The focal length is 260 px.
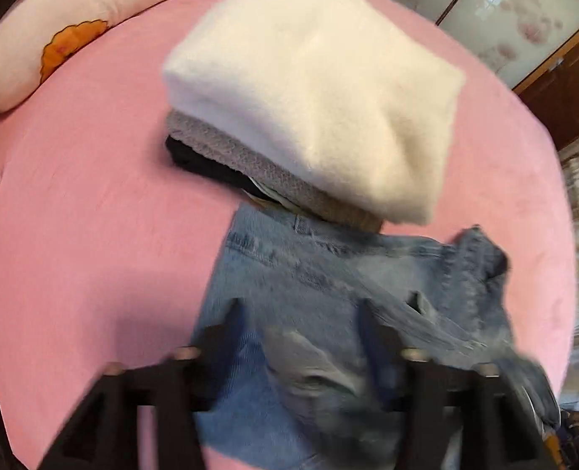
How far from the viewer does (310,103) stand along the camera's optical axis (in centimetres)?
15.7

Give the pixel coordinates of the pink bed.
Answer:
(67,207)

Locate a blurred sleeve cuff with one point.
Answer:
(314,371)

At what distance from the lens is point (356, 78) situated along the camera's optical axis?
16.7cm

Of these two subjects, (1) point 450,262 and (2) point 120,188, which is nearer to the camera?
(2) point 120,188

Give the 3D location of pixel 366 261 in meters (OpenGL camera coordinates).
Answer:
(0.074, -0.025, -0.242)

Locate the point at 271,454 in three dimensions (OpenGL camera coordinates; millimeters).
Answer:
(-18, -192, -166)

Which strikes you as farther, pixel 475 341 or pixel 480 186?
pixel 480 186

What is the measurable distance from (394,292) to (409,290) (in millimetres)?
22

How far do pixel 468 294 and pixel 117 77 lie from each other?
0.572 m

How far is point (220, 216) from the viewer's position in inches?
9.75

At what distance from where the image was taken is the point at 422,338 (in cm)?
23.8

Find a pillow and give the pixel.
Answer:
[67,27]

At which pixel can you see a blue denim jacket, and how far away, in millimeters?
[319,275], 220 millimeters

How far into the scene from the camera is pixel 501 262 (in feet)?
0.926

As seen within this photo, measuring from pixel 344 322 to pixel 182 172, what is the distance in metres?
0.218

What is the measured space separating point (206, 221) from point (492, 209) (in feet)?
1.498

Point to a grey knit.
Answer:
[231, 153]

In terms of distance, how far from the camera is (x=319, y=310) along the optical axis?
8.45 inches

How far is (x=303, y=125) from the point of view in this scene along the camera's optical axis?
160 mm

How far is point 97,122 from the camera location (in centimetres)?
23.9

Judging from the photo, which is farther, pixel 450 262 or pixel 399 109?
pixel 450 262
